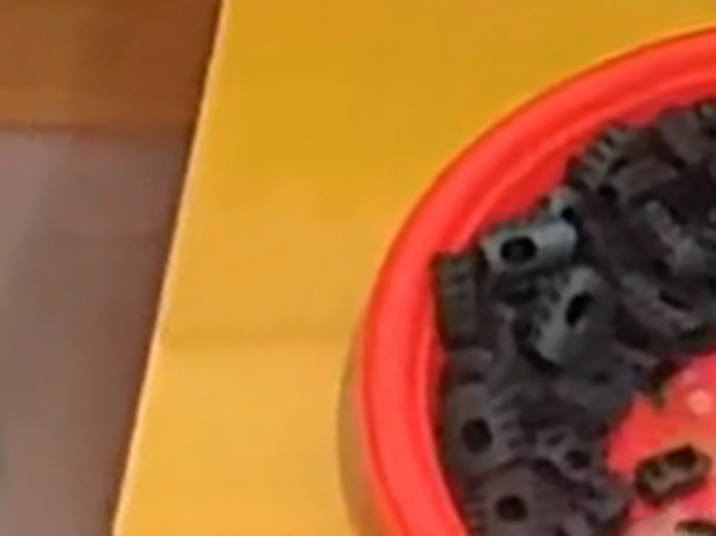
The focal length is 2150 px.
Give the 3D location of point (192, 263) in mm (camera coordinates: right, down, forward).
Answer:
(-39, -1, 512)

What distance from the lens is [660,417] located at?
0.462 meters

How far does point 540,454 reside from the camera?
42.9cm

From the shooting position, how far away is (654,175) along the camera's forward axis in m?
0.486

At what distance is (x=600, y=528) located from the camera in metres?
0.430

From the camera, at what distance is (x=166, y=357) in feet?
1.609

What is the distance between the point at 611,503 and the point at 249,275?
0.415 ft

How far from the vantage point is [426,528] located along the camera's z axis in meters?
0.415

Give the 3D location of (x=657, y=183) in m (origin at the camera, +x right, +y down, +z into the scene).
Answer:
(0.068, -0.019, 0.484)

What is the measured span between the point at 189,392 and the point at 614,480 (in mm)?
101

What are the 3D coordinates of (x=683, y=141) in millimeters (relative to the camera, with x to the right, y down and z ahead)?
(75, -29, 494)

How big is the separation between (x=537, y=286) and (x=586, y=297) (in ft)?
0.044

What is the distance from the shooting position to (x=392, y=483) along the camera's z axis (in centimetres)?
42.2

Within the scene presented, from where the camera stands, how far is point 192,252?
0.516 metres

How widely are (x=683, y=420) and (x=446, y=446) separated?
2.21 inches

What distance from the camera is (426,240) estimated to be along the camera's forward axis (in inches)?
18.91
